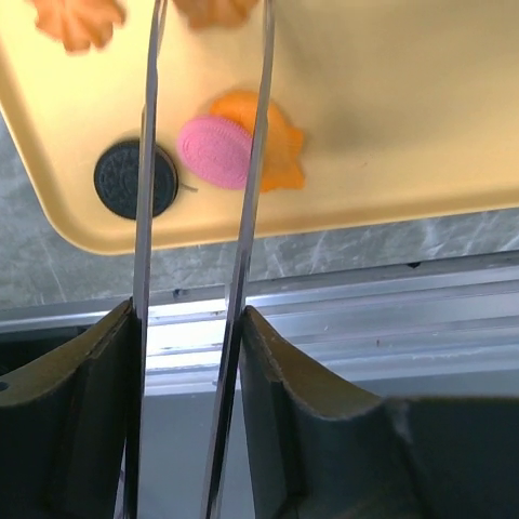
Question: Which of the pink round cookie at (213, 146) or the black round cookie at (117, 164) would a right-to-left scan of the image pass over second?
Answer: the black round cookie

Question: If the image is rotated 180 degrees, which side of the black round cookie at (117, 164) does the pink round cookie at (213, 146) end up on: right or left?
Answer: left

